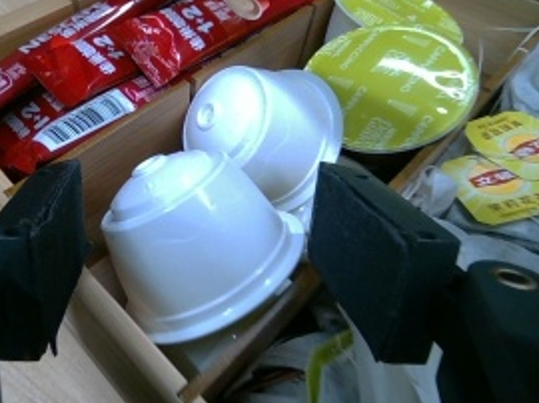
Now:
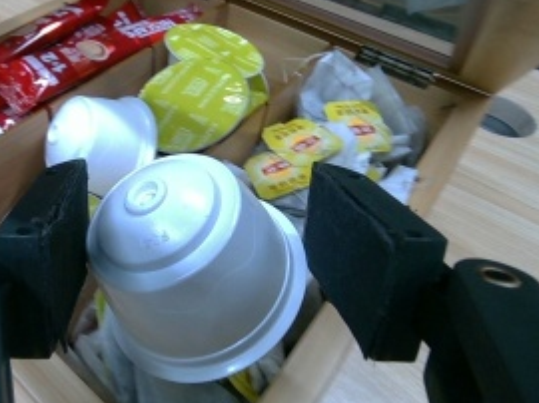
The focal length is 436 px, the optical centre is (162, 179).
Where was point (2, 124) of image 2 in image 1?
[134, 99]
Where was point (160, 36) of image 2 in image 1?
out of view
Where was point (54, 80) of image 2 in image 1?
[200, 43]
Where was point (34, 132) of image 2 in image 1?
[171, 111]
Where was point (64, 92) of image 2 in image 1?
[209, 60]
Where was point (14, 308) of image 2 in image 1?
on the gripper
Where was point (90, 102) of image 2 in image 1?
[258, 75]
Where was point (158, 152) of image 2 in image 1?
[343, 150]
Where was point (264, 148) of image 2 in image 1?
[465, 149]
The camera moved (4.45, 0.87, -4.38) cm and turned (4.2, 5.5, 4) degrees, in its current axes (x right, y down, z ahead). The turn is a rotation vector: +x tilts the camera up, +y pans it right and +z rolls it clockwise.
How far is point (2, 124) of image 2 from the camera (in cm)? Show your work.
Match in image 1: (134, 99)
Lens distortion: small
Corrected for the turn = (134, 99) rotated by (-4.2, -5.5, -4) degrees = (88, 135)
Shift in x = 88 − 2 = 86 px
Pixels from centre = 88 − 162 = -74 px
Depth = (focal length × move right − pixels from centre × move ahead) / shift = (436 × 4.45 − (-74) × (-4.38)) / 86 = (1940.2 − 324.12) / 86 = 1616.08 / 86 = 18.8 cm
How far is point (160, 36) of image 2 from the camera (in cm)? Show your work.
Match in image 1: out of view, so can't triangulate
Depth by eye ≈ 23.6 cm
